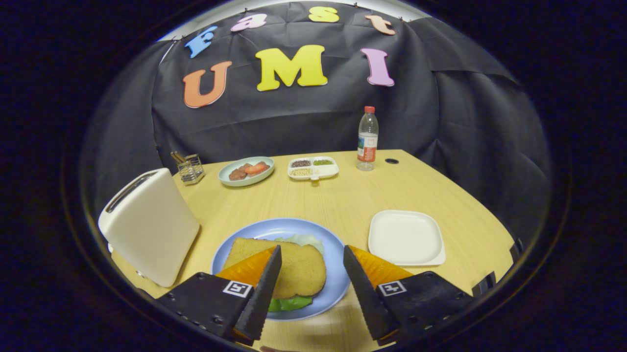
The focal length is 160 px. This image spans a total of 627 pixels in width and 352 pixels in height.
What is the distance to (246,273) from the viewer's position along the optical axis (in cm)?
8.5

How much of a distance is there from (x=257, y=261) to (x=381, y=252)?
0.623ft

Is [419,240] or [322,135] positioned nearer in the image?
[419,240]

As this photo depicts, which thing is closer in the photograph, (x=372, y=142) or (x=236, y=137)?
(x=372, y=142)

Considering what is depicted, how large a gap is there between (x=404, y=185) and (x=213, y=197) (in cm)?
54.9

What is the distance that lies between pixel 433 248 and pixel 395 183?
262 millimetres

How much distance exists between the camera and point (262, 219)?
0.305 meters

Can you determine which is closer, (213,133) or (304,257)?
(304,257)

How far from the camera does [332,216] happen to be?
1.022ft

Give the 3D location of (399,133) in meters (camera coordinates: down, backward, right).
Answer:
(-0.300, -0.791, 0.471)

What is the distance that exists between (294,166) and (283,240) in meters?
0.349

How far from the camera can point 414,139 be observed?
2.625ft

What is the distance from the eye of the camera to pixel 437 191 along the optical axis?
1.162 ft

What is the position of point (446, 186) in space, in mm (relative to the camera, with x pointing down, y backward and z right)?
(28, -370, 405)

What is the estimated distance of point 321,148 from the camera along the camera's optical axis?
2.631 ft

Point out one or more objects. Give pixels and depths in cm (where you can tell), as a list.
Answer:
- bread slice (286, 266): 15.6 cm
- greens (290, 303)

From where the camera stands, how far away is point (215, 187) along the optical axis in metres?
0.434

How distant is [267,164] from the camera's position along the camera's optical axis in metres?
0.569
